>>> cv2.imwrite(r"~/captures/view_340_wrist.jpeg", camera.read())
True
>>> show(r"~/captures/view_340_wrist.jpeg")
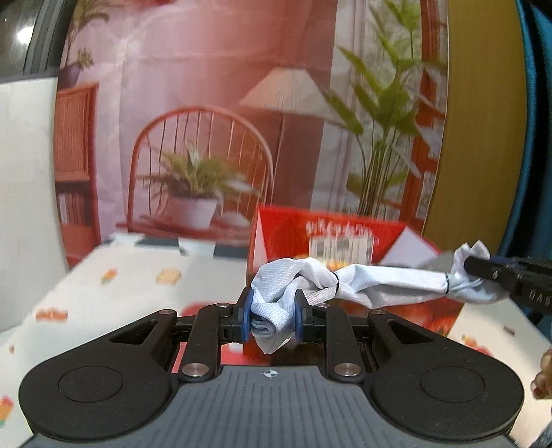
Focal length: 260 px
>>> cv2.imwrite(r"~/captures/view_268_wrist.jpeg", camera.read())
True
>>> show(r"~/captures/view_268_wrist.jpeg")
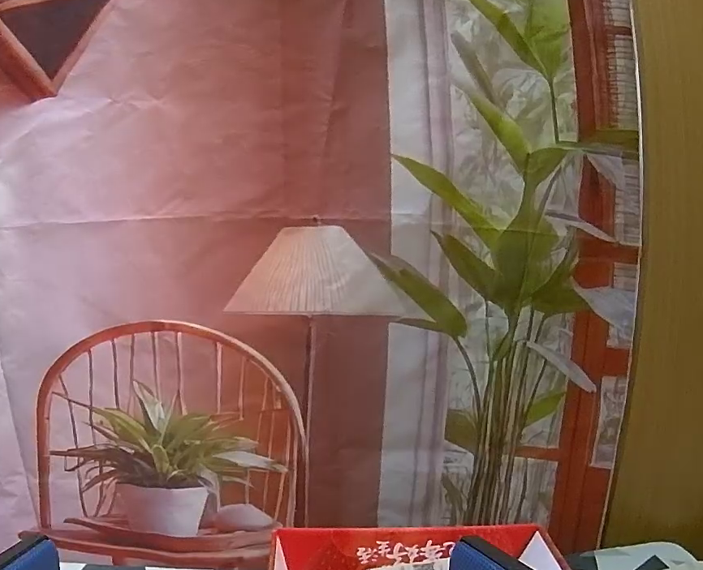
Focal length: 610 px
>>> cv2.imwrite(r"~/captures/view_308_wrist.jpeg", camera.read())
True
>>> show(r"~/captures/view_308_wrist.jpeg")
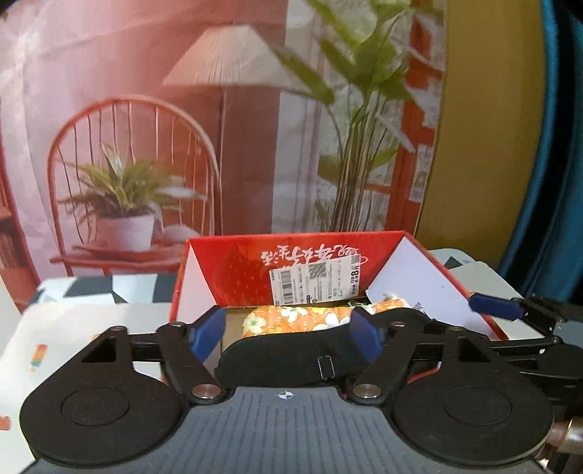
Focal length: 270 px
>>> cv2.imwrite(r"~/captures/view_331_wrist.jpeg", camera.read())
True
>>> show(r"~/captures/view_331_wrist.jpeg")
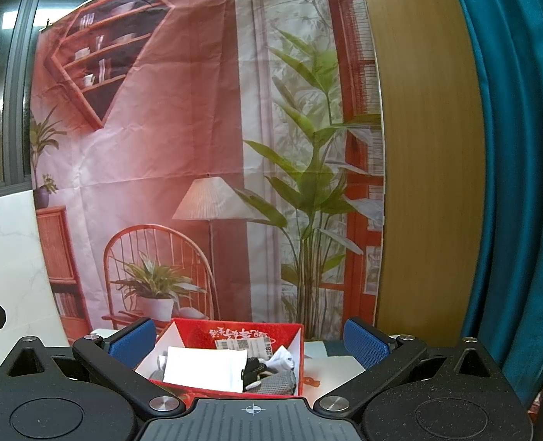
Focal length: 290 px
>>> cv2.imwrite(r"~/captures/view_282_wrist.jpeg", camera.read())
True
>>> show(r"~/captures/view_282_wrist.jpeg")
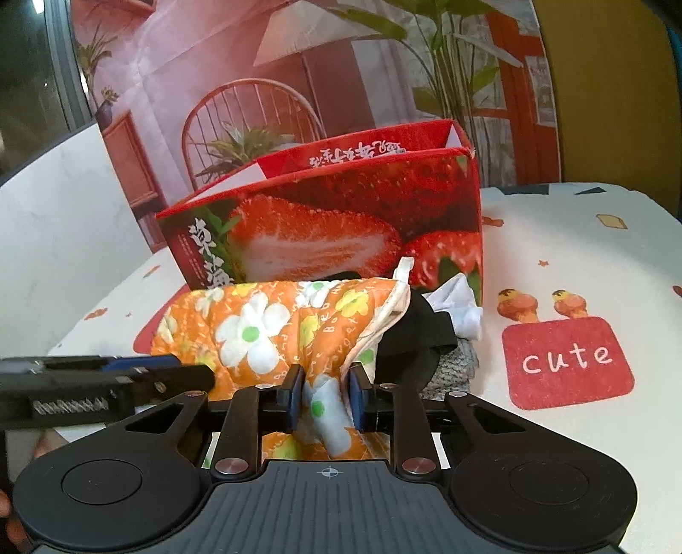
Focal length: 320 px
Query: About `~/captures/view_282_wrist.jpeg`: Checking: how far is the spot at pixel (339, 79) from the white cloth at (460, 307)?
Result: roughly 58.9 centimeters
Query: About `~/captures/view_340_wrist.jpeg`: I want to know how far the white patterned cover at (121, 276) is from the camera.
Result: About 41.9 centimeters from the camera.
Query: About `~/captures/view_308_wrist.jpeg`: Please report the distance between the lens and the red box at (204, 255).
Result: Its depth is about 33.7 centimeters.
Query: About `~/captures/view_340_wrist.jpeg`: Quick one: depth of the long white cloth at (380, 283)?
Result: It's about 17.5 centimeters away.
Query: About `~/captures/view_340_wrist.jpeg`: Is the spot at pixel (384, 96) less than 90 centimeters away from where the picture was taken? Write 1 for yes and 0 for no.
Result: 1
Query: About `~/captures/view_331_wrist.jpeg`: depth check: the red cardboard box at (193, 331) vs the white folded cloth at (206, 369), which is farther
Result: It would be the red cardboard box.
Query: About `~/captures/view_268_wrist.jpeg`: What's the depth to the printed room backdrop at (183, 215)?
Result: Its depth is about 80.7 centimeters.
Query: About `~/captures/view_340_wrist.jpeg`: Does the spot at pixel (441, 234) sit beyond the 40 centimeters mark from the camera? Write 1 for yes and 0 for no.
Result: 1
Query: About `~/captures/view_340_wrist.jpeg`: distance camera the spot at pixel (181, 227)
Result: I'd estimate 73.3 centimeters.
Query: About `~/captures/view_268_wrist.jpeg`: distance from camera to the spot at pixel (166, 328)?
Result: Roughly 82.2 centimeters from the viewpoint.
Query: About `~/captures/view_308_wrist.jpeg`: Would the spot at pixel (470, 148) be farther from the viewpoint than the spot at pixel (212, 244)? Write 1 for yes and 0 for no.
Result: 1
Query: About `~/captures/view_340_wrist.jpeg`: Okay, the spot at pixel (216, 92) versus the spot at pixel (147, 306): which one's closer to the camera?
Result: Should be the spot at pixel (147, 306).
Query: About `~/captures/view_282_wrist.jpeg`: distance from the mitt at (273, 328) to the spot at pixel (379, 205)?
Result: roughly 11.5 centimeters
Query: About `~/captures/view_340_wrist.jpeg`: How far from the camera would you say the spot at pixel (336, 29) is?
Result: Maybe 52.4 centimeters.
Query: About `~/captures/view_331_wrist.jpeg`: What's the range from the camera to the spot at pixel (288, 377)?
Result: I'd estimate 42.4 centimeters.
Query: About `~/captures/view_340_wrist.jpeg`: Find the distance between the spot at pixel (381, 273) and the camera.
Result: It's 17.6 centimeters away.
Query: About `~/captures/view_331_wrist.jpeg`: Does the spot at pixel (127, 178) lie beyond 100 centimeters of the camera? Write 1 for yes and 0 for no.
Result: 0
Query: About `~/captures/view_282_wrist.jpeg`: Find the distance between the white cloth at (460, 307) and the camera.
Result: Approximately 19.6 centimeters.
